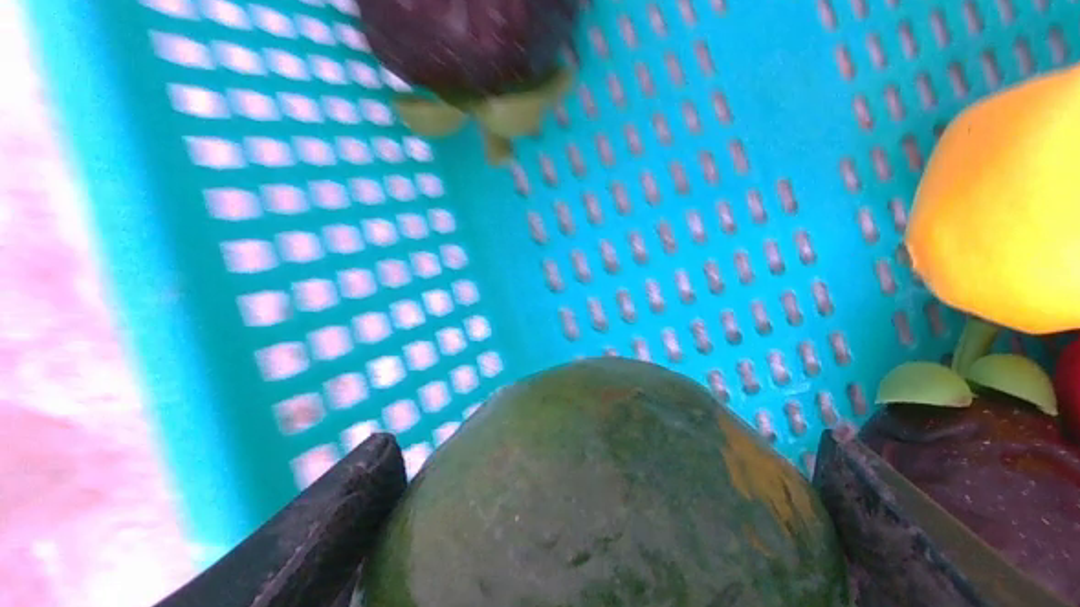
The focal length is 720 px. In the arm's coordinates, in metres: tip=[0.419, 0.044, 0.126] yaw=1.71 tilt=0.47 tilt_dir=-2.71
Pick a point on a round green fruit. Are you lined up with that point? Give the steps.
Round green fruit: pixel (615, 521)
Going straight down, the gripper lands at: (609, 472)
Error right in the picture ≈ 0.005 m
Error up in the picture ≈ 0.003 m
Picture right, in the arm's axes = (cos(yaw), sin(yaw)) = (cos(1.71), sin(1.71)) = (-0.139, 0.990)
Picture up, in the arm's axes = (-sin(yaw), cos(yaw)) = (-0.990, -0.139)
Move = error right × picture right + error up × picture up = 0.005 × (-0.139, 0.990) + 0.003 × (-0.990, -0.139) = (-0.004, 0.005) m
New position = tip + move = (0.419, 0.044) + (-0.004, 0.005) = (0.415, 0.049) m
Distance to move = √((-0.004)² + 0.005²) = 0.006 m
Lined up (within 0.02 m)? 0.006 < 0.02, so yes
